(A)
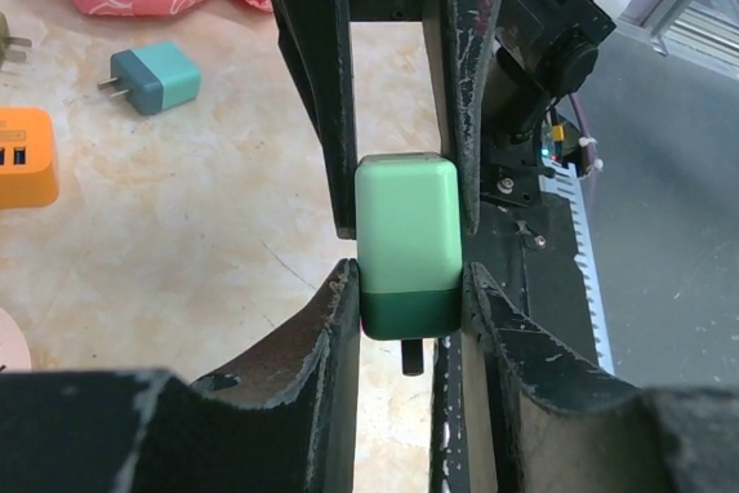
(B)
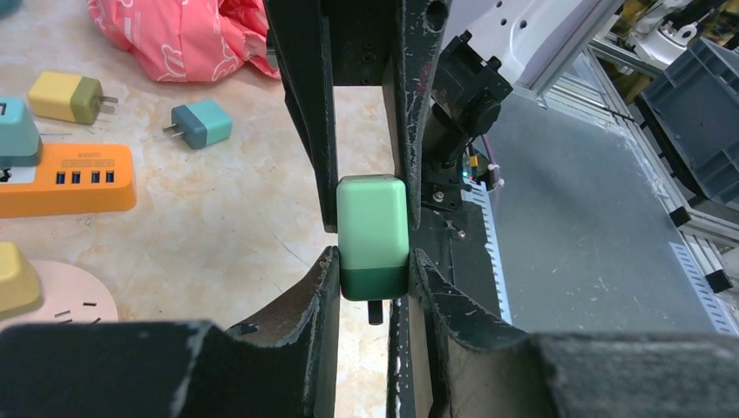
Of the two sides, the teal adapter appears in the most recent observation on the left.
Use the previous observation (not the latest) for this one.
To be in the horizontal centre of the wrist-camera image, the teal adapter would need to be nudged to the right.
